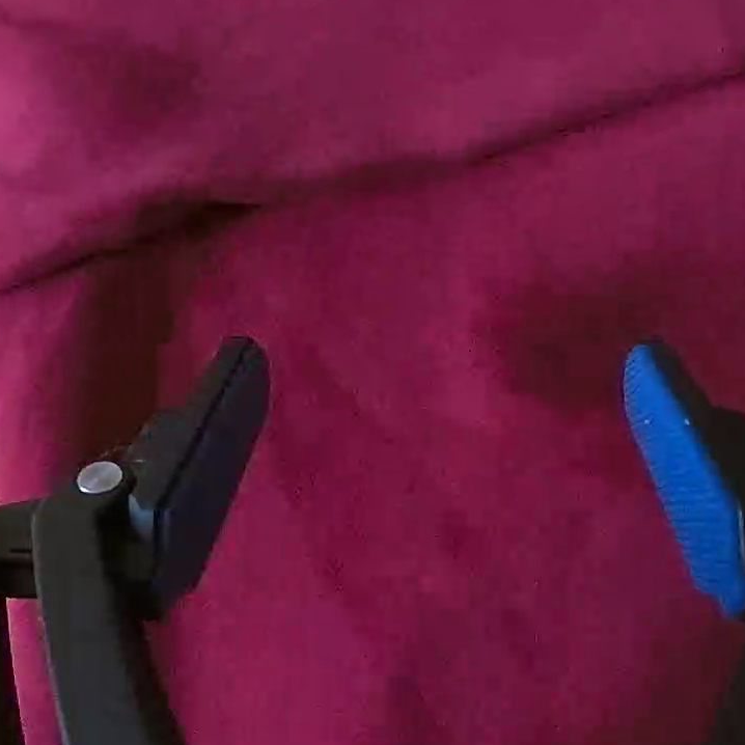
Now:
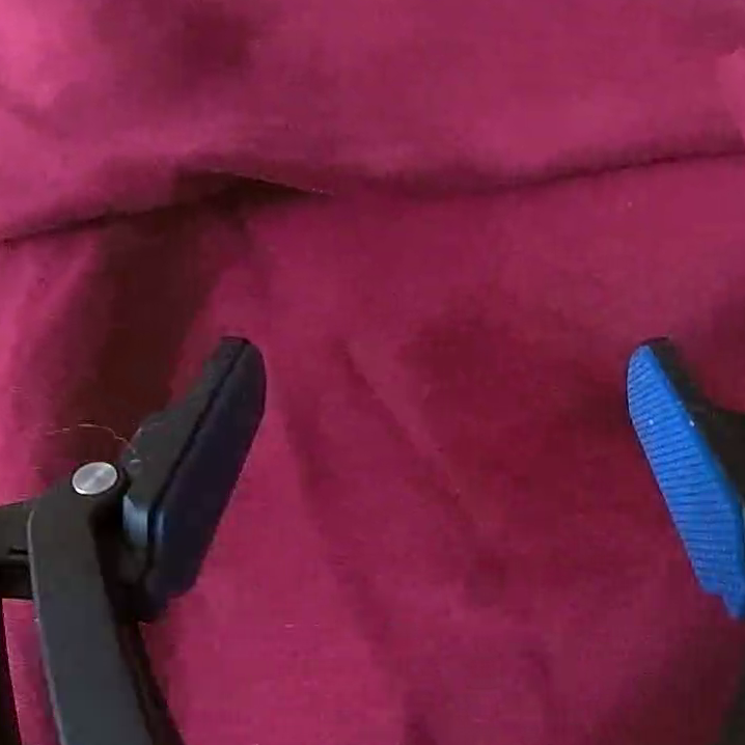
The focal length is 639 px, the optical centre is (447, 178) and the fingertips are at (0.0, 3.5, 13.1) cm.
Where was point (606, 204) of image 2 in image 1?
[564, 163]
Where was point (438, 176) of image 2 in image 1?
[389, 165]
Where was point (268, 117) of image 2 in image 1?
[222, 141]
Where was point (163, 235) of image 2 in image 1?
[143, 262]
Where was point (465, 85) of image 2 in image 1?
[406, 77]
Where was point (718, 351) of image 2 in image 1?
[711, 290]
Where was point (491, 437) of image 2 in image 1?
[487, 402]
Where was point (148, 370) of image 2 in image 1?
[150, 383]
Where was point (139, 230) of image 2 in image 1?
[128, 260]
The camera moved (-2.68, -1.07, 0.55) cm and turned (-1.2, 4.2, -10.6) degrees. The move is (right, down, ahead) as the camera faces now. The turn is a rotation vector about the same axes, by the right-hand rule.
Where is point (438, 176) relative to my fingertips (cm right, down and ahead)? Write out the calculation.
Same point in image 1: (389, 165)
Lens distortion: small
Corrected for the turn = (389, 165) rotated by (1.2, -4.2, 10.6) degrees = (346, 137)
Shift in x = 346 - 438 = -92 px
Pixels from centre = 346 - 447 = -101 px
Depth = (focal length · move right - pixels from centre · move ahead) / shift = (639 · (-2.68) - (-101) · 0.55) / (-92) = (-1712.52 - (-55.55)) / (-92) = -1656.97 / (-92) = 18.0 cm
Right of the camera = (x - centre x) · depth / focal length = (438 - 447) · 18.0 / 639 = -0.3 cm
Down from the camera = (y - centre y) · depth / focal length = (176 - 178) · 18.0 / 639 = -0.1 cm
From the fingertips = (right, down, depth) - fingertips = (-0.3, -0.1, 18.0) - (0.0, 3.5, 13.1) = (-0.3, -3.6, 4.9) cm
Between the fingers? no
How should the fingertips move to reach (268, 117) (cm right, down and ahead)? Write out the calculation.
Same point in image 1: (222, 141)
Lens distortion: small
Corrected for the turn = (222, 141) rotated by (1.2, -4.2, 10.6) degrees = (180, 80)
Shift in x = 180 - 268 = -88 px
Pixels from centre = 180 - 447 = -267 px
Depth = (focal length · move right - pixels from centre · move ahead) / shift = (639 · (-2.68) - (-267) · 0.55) / (-88) = (-1712.52 - (-146.85)) / (-88) = -1565.67 / (-88) = 17.8 cm
Right of the camera = (x - centre x) · depth / focal length = (268 - 447) · 17.8 / 639 = -5.0 cm
Down from the camera = (y - centre y) · depth / focal length = (117 - 178) · 17.8 / 639 = -1.7 cm
From the fingertips = (right, down, depth) - fingertips = (-5.0, -1.7, 17.8) - (0.0, 3.5, 13.1) = (-5.0, -5.2, 4.7) cm
Between the fingers? no
